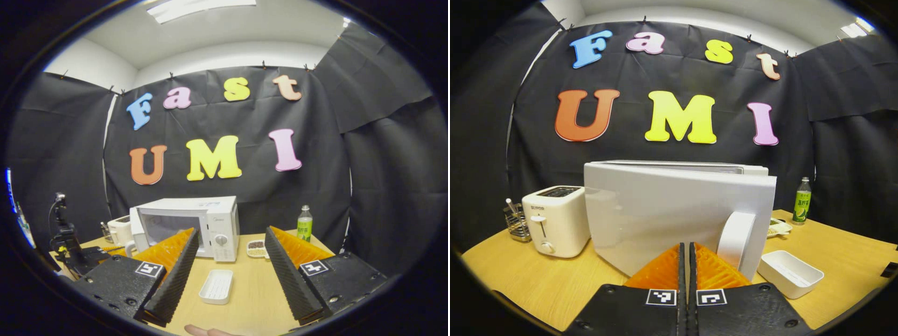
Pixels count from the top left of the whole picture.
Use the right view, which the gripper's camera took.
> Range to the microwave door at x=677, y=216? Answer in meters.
0.168 meters.
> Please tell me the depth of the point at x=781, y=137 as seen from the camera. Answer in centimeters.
82.6 centimeters.
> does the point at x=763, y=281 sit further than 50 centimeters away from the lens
No.
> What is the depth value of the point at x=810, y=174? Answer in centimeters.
83.0 centimeters.
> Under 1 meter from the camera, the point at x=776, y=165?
Yes.
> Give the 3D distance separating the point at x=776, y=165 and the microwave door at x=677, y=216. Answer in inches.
33.7 inches.
